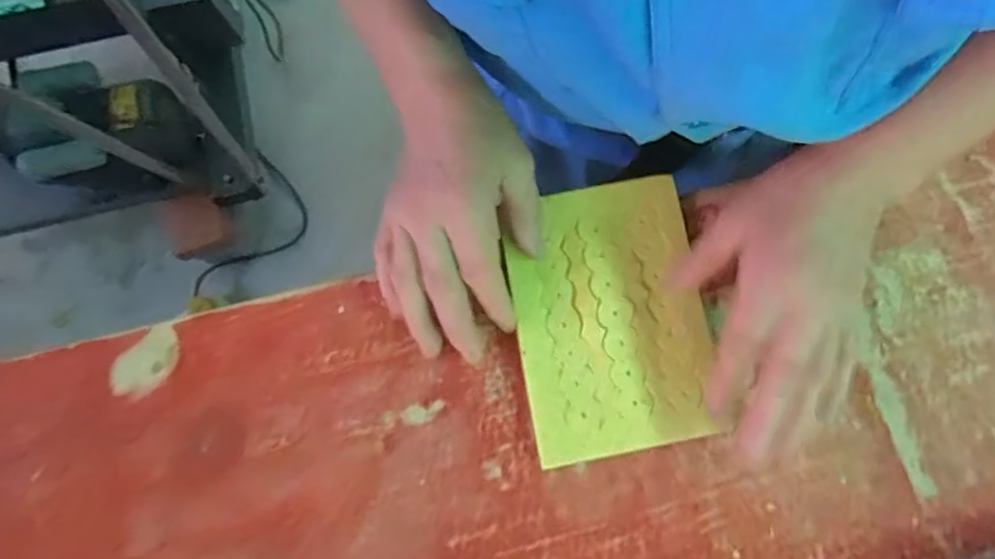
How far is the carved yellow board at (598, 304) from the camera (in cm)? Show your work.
Opposite edges: (588, 186), (638, 451)
Real size ≈ 16.5 cm
Size in the image = √((638 − 588)² + (451 − 186)²) = 270 px
Focal length ≈ 590 px
Distance = focal length × real size / size in the image = 590 × 16.5 / 270 = 36.1 cm
